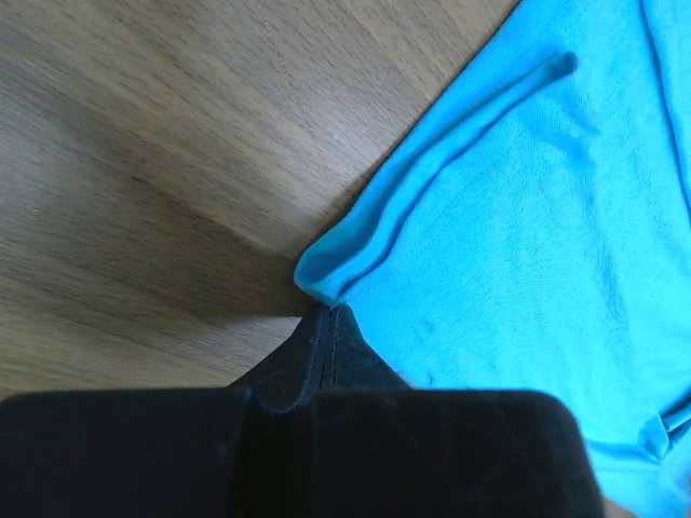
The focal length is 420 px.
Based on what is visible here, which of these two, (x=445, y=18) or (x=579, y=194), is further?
(x=579, y=194)

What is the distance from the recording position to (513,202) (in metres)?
0.164

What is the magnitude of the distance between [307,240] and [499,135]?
7.6 centimetres

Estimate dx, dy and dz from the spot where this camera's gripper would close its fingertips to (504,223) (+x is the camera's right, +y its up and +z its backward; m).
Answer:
(0.068, 0.033, -0.019)

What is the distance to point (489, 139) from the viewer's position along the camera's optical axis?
0.146 m

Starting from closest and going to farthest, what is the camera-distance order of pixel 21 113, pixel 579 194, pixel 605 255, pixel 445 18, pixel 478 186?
pixel 21 113 → pixel 445 18 → pixel 478 186 → pixel 579 194 → pixel 605 255

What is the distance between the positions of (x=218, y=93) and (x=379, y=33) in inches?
1.86

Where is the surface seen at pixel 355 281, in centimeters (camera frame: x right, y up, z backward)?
(0.3, -0.6, -14.9)

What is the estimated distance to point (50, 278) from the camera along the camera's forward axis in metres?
0.111

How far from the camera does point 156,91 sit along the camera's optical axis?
0.101 metres

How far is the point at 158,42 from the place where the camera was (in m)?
0.097

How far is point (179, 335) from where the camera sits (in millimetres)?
135

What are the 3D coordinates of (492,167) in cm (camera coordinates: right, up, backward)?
(5.2, 3.5, -15.2)

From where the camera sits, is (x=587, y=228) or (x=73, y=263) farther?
(x=587, y=228)

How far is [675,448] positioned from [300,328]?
1.444ft

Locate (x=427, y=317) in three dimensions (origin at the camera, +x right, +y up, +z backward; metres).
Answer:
(0.033, -0.022, -0.176)

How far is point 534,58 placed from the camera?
0.455ft

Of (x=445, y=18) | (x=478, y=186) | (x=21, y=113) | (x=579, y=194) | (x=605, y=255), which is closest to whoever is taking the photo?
(x=21, y=113)

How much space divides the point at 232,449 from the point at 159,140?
0.093 metres

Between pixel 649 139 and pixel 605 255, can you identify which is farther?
pixel 605 255

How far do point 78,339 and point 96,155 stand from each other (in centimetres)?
5.5

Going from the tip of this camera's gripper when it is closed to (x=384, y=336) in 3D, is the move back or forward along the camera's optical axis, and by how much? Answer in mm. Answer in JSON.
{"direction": "forward", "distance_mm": 21}

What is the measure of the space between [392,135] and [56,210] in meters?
0.095

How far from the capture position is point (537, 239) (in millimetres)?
181

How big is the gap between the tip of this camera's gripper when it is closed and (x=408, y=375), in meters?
0.061

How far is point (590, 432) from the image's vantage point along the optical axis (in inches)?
12.00

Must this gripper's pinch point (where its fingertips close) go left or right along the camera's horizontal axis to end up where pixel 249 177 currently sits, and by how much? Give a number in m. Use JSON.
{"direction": "left", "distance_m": 0.022}
